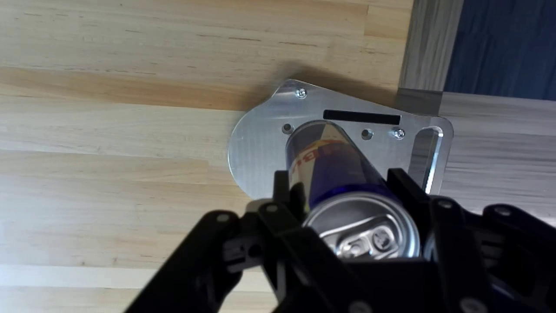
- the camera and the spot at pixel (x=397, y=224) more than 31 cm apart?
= no
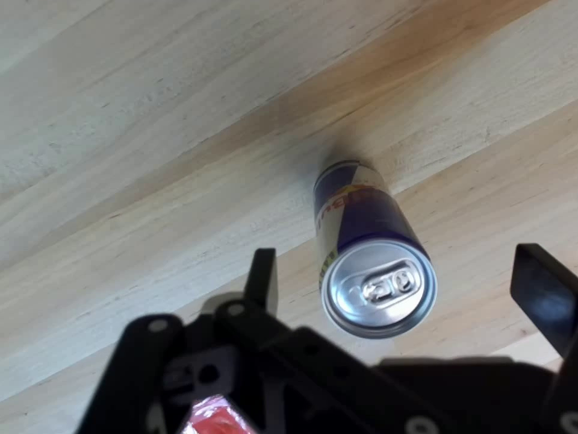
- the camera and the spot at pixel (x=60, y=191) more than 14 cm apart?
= yes
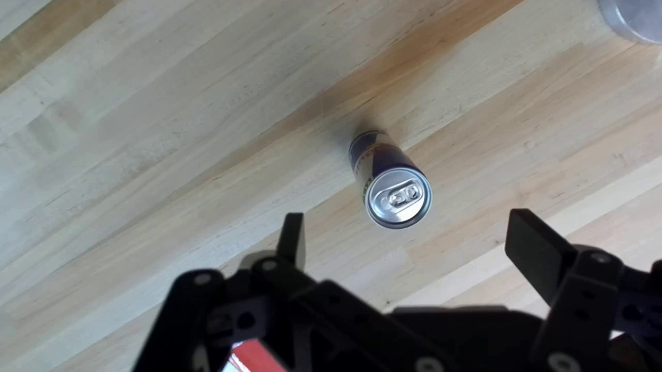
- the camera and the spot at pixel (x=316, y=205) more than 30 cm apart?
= yes
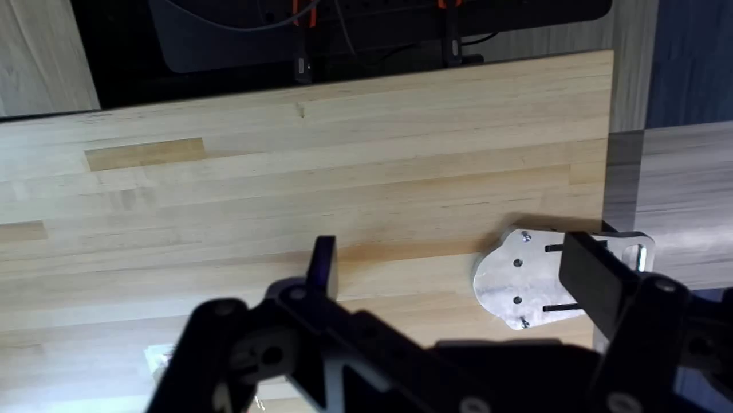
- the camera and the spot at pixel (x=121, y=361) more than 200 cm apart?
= no
